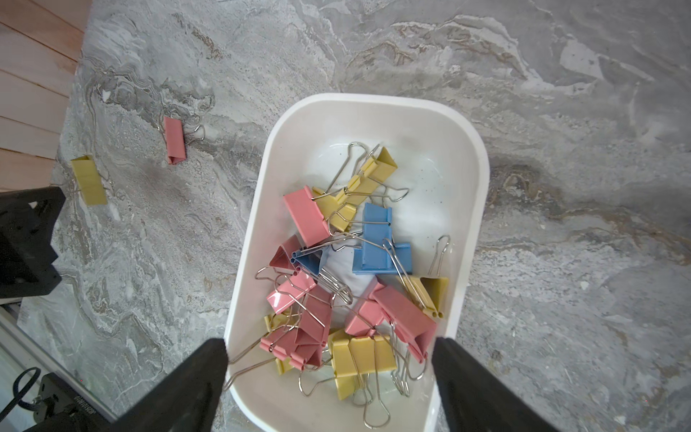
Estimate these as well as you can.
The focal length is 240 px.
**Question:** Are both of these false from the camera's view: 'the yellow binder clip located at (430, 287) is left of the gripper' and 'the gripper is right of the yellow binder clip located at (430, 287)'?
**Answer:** Yes

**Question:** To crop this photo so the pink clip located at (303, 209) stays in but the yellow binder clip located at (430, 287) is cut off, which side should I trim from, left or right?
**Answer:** Right

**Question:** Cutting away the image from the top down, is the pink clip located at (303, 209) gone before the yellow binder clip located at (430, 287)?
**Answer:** Yes

